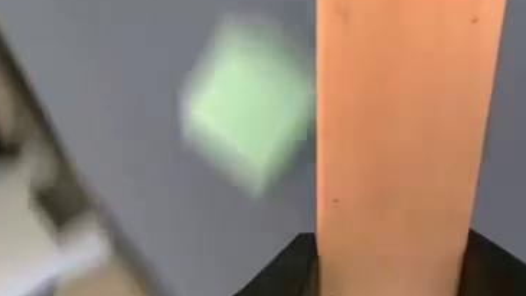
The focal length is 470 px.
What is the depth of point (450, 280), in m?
0.092
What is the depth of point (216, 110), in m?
0.128
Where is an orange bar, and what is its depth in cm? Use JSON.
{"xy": [409, 126], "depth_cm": 8.1}
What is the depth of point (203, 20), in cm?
15.1
